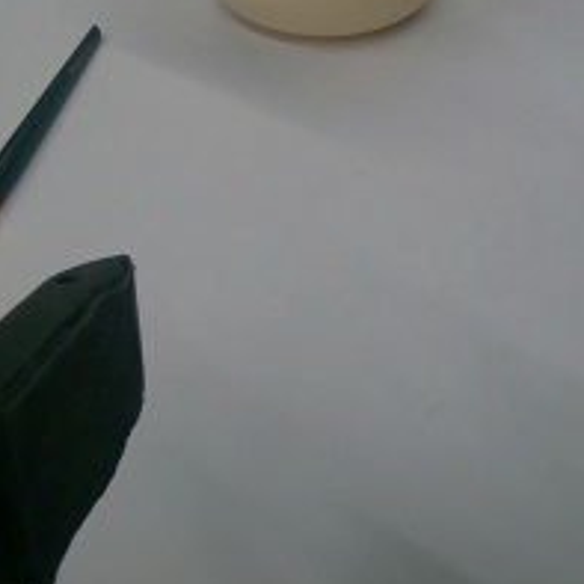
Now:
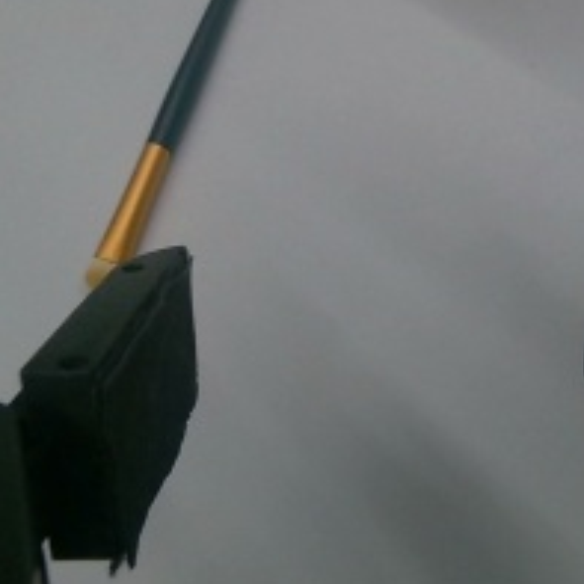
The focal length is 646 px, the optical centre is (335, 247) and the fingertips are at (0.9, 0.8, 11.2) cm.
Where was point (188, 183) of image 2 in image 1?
[13, 229]
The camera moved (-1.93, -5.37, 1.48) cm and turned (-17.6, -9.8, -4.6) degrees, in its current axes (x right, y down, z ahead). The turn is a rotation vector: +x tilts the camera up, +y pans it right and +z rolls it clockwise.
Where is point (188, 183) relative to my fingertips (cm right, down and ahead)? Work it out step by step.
Same point in image 1: (13, 229)
Lens distortion: small
Without the rotation = (13, 229) rotated by (17.6, 9.8, 4.6) degrees = (137, 8)
Parallax in y = 8 − 183 = -175 px
Pixels from centre = 8 − 247 = -239 px
Depth = (focal length × move down − pixels from centre × move ahead) / parallax = (646 × (-5.37) − (-239) × 1.48) / (-175) = (-3469.02 − (-353.72)) / (-175) = -3115.3 / (-175) = 17.8 cm
Right of the camera = (x − centre x) × depth / focal length = (188 − 335) × 17.8 / 646 = -4.1 cm
Down from the camera = (y − centre y) × depth / focal length = (183 − 247) × 17.8 / 646 = -1.8 cm
Offset = (right, down, depth) − fingertips = (-4.1, -1.8, 17.8) − (0.9, 0.8, 11.2) = (-5.0, -2.6, 6.6) cm
Between the fingers? no
